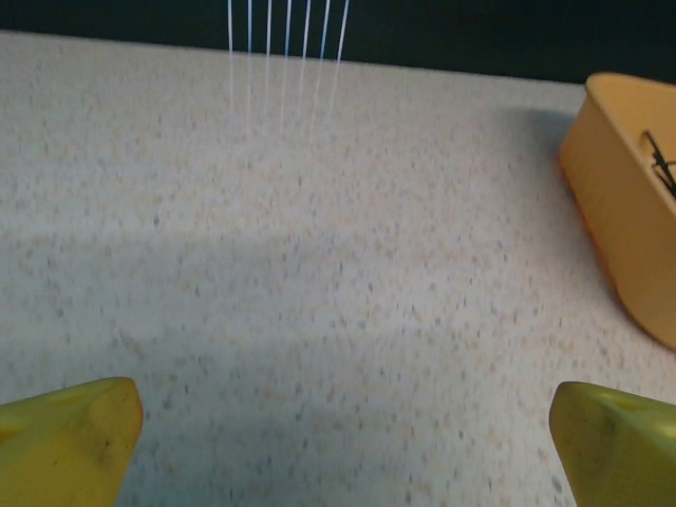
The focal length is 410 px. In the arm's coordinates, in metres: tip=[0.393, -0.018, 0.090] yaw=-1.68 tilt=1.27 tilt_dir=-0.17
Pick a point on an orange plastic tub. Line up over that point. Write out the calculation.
Orange plastic tub: pixel (616, 171)
Going straight down, the gripper lands at: (306, 501)
Gap right in the image ≈ 0.178 m
Gap up in the image ≈ 0.177 m
Image right, in the arm's axes = (cos(yaw), sin(yaw)) = (cos(-1.68), sin(-1.68)) = (-0.109, -0.994)
Image up, in the arm's axes = (-sin(yaw), cos(yaw)) = (0.994, -0.109)
Move = gap right * image right + gap up * image up = 0.178 * (-0.109, -0.994) + 0.177 * (0.994, -0.109) = (0.157, -0.196) m
Goal = tip + move = (0.393, -0.018) + (0.157, -0.196) = (0.550, -0.214) m
Distance to move = sqrt(0.157^2 + (-0.196)^2) = 0.251 m
Already lined up (within 0.02 m)? 0.251 >= 0.02, so no
